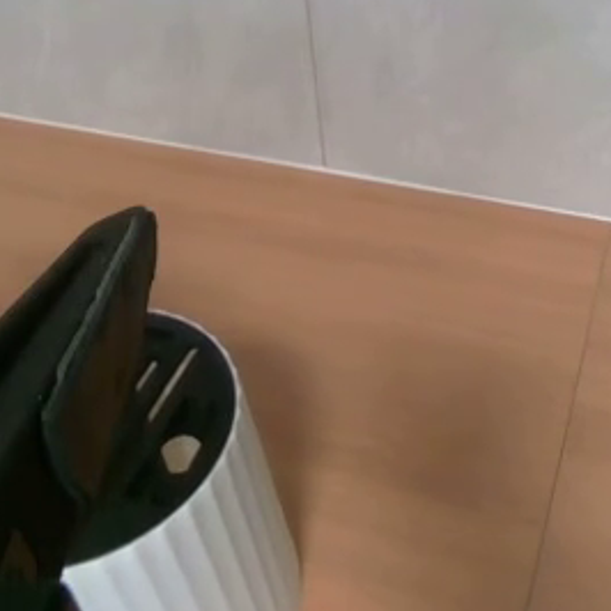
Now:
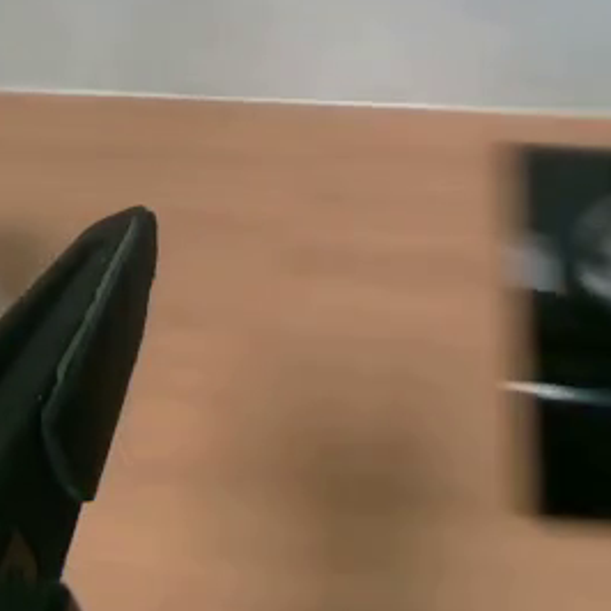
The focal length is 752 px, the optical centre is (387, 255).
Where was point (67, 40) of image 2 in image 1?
[320, 119]
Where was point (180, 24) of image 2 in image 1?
[442, 116]
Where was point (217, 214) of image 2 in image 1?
[467, 340]
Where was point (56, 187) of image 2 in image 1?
[296, 279]
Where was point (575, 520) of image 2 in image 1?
out of view
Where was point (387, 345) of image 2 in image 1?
out of view
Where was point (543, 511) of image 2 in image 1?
out of view
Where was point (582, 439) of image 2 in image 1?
out of view
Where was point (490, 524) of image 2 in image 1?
out of view
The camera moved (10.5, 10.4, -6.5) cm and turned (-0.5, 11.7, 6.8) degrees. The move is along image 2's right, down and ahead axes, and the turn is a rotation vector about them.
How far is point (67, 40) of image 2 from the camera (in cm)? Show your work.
Match in image 1: (320, 119)
Lens distortion: small
With the camera's turn undone = (320, 119) rotated by (0.5, -11.7, -6.8) degrees = (143, 125)
Shift in y = 125 - 40 = 85 px
Pixels from centre = 125 - 255 = -130 px
Depth = (focal length * move down - pixels from centre * move ahead) / shift = (752 * 10.4 - (-130) * (-6.5)) / 85 = (7820.8 - 845) / 85 = 6975.8 / 85 = 82.1 cm
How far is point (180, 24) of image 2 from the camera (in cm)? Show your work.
Match in image 1: (442, 116)
Lens distortion: small
With the camera's turn undone = (442, 116) rotated by (0.5, -11.7, -6.8) degrees = (271, 112)
Shift in x = 271 - 180 = 91 px
Pixels from centre = 271 - 387 = -116 px
Depth = (focal length * move right - pixels from centre * move ahead) / shift = (752 * 10.5 - (-116) * (-6.5)) / 91 = (7896 - 754) / 91 = 7142 / 91 = 78.5 cm
